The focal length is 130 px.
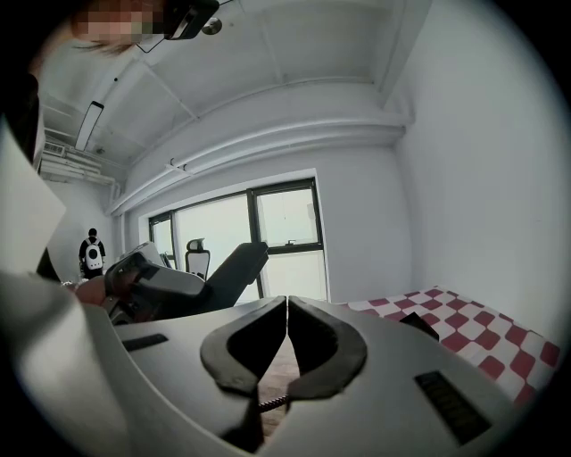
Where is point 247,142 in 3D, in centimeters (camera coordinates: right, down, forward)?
(-43.4, -93.5, 128.1)

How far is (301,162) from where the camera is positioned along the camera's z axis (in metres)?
1.563

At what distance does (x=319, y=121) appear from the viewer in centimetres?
103.7

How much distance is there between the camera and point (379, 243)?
1.393 meters

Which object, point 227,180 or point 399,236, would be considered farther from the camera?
point 227,180

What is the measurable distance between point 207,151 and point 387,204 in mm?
2148

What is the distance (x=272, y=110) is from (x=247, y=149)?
29.89 inches

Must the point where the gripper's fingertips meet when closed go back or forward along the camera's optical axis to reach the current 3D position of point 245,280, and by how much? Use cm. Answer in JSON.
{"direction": "forward", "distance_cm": 2.5}

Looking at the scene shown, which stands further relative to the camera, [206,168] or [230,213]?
[230,213]

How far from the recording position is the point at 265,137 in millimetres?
1265

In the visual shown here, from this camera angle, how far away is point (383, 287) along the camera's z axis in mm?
1355

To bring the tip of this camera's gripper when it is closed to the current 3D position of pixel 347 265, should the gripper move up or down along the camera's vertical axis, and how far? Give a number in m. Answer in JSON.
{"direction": "down", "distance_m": 0.380}

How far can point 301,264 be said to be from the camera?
1856mm

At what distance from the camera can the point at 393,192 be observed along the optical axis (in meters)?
1.389

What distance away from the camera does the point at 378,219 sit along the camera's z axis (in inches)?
55.43

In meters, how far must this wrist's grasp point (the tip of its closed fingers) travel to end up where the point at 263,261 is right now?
0.060

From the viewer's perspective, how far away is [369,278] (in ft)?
4.558

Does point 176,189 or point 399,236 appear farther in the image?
point 176,189

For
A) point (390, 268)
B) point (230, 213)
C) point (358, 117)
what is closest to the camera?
point (358, 117)

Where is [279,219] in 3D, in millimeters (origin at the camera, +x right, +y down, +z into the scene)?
(-111, -129, 1913)

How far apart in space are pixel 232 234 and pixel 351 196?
1746 millimetres

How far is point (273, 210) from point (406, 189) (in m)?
1.814

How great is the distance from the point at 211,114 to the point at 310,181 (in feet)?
6.400

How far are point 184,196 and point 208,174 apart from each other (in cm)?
57.4

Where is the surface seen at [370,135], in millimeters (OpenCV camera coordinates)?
(973, -1086, 1228)

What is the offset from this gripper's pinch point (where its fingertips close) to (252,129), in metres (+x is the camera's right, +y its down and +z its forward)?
(-0.329, -0.989, 0.978)

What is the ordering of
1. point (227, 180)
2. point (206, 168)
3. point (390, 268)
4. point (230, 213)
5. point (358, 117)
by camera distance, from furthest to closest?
1. point (230, 213)
2. point (227, 180)
3. point (206, 168)
4. point (390, 268)
5. point (358, 117)
